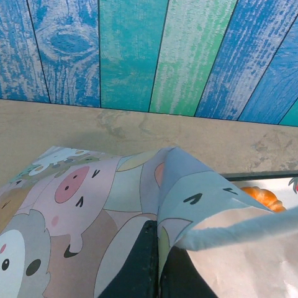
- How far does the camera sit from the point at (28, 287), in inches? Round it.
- Close to 5 in.
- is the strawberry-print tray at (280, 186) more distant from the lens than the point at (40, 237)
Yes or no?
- yes
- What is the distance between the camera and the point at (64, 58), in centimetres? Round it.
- Maybe 40 cm.
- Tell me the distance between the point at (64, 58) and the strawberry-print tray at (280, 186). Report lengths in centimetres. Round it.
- About 42 cm apart.
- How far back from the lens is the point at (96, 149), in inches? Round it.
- Roughly 16 in.
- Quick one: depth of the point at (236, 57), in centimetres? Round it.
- 40 cm.
